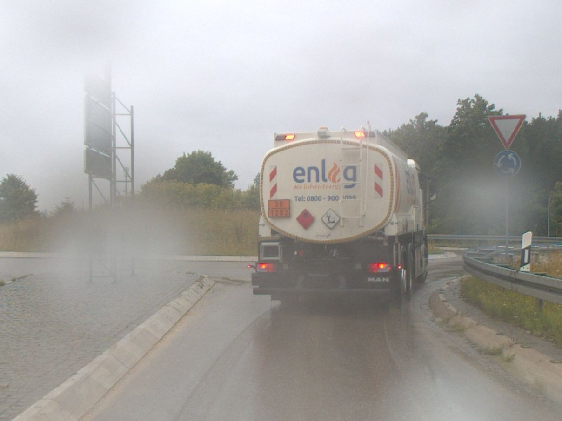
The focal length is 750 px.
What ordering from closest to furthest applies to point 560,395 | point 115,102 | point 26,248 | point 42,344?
point 560,395 → point 42,344 → point 115,102 → point 26,248

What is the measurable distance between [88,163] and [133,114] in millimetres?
2687

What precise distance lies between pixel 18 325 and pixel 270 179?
4993 mm

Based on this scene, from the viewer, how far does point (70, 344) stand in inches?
334

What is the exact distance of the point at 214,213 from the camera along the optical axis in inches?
506

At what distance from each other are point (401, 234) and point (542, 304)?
8.74 ft

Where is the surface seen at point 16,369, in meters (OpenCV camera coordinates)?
(-2.43, 1.40, 6.94)

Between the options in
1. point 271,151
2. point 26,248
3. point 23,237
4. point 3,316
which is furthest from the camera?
point 23,237

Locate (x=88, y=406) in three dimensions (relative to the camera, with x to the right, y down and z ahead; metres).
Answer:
(-1.58, 1.54, 6.15)

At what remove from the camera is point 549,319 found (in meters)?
10.3

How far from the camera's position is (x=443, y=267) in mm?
12272

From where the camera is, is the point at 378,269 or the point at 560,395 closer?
the point at 560,395

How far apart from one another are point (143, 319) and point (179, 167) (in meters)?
3.22

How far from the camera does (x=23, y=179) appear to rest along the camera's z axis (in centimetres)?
6159

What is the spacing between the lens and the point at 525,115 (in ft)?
55.9

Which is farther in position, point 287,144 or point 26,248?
point 26,248

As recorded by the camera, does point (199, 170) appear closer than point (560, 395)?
No

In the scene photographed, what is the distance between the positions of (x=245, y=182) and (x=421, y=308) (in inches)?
142

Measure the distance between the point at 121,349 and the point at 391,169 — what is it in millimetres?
5858

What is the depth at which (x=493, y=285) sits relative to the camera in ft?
42.4

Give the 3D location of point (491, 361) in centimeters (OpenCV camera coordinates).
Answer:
(247, 169, 874)

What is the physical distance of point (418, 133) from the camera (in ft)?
40.8

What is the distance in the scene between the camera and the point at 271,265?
12667mm
